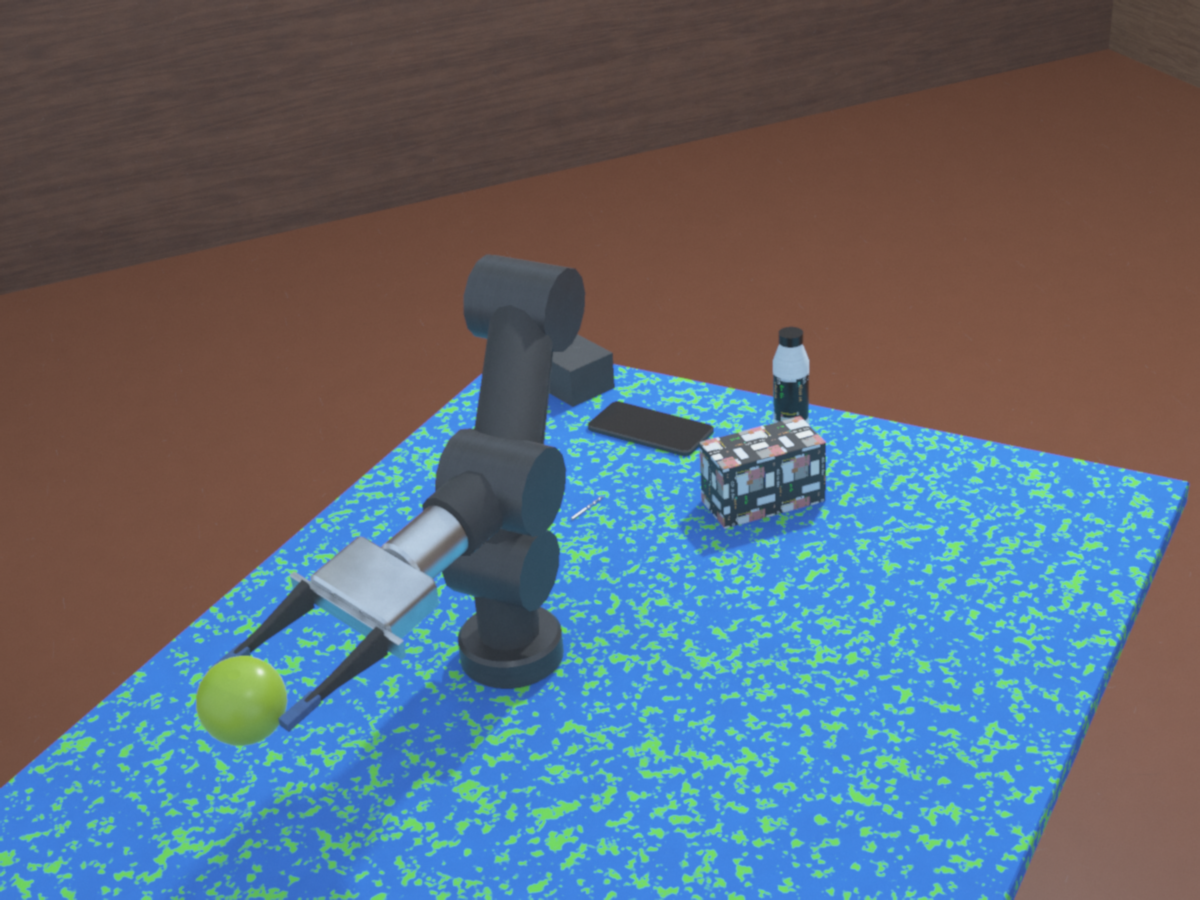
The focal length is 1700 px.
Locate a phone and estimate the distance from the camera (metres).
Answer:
[650, 428], 2.110 metres

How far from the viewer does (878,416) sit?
340.4cm

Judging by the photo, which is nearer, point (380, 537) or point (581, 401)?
point (380, 537)

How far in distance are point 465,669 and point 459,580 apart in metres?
0.108

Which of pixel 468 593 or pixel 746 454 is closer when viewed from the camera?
pixel 468 593

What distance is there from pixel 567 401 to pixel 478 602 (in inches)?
21.48

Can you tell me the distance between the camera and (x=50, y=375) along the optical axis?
3775 mm

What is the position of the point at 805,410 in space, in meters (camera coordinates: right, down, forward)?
(0.252, -0.048, 2.082)

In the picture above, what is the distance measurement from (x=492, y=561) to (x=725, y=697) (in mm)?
267

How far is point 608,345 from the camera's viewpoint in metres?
3.733

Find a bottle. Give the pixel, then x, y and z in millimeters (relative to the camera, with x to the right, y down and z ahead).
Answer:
[790,377], at (230, -87, 2050)

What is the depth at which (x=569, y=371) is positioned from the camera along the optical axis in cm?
215.5

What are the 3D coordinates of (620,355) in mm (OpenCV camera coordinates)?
(44, -205, 3690)

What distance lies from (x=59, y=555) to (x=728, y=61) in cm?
237.9

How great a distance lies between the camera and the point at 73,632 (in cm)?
295.4

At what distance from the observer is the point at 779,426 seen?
195.5 centimetres

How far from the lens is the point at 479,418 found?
1532mm

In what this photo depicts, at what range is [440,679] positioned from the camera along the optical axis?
5.673ft

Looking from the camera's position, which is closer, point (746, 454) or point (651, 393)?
point (746, 454)
